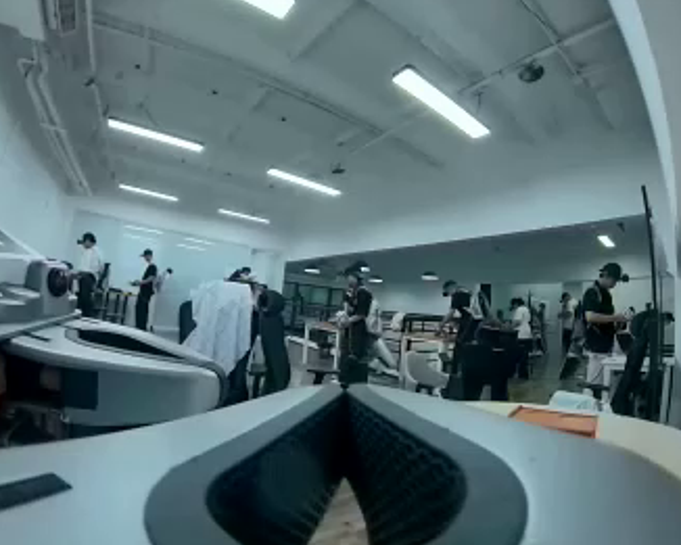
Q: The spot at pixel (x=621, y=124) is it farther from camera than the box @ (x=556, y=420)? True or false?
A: true
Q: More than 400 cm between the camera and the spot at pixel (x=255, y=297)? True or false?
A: false
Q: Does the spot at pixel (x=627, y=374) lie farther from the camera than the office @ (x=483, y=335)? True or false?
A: false
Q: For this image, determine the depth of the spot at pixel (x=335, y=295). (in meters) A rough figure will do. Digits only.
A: 5.77
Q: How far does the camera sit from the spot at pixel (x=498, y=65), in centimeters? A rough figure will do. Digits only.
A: 226
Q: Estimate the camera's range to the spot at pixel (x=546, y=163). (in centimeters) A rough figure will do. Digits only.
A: 332
